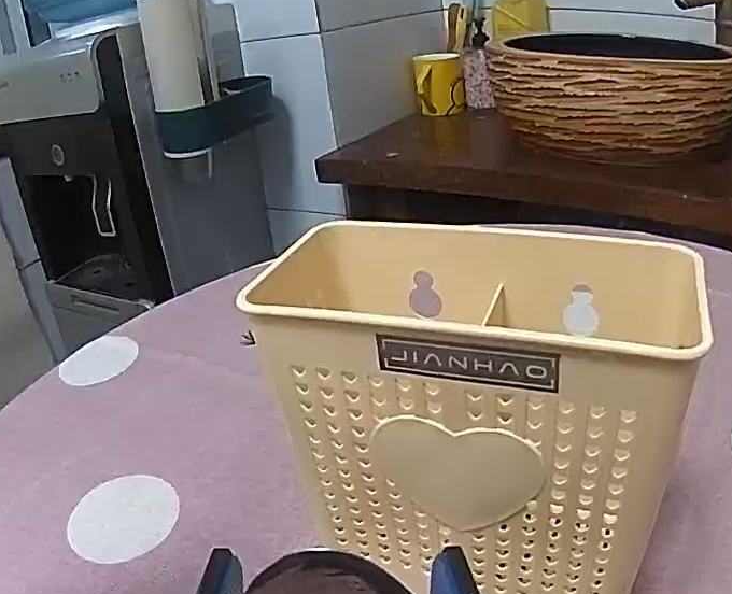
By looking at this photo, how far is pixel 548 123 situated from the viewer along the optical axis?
2.628 ft

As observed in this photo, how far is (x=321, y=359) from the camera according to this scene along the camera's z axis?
0.202m

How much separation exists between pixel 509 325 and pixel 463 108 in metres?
0.964

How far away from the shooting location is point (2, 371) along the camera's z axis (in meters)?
1.062

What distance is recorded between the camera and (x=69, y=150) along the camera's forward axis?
902 millimetres

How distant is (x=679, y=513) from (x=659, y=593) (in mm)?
54

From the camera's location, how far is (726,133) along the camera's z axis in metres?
0.756

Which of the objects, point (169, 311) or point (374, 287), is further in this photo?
point (169, 311)

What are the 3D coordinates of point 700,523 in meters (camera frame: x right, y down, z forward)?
(0.168, 0.106, 0.285)

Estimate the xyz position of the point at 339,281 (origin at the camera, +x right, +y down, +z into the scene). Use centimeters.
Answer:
(-1.0, -0.6, 25.8)

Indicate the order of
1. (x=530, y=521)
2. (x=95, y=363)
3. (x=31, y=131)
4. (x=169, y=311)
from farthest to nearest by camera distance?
(x=31, y=131) → (x=169, y=311) → (x=95, y=363) → (x=530, y=521)

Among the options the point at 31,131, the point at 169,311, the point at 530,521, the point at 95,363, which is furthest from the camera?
the point at 31,131

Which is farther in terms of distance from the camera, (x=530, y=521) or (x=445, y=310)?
(x=445, y=310)

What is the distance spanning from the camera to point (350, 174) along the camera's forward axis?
3.071 feet

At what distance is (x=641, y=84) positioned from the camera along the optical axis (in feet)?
2.302

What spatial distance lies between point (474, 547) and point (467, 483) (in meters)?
0.035

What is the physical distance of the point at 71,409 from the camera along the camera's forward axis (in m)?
0.441

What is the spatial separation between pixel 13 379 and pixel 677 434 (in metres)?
1.179

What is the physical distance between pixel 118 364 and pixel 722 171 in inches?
28.86

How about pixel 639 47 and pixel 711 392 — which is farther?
pixel 639 47

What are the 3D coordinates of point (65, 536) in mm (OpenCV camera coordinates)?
(-170, 131, 328)

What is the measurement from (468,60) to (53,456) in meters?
0.949

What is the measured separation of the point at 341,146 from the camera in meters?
0.999
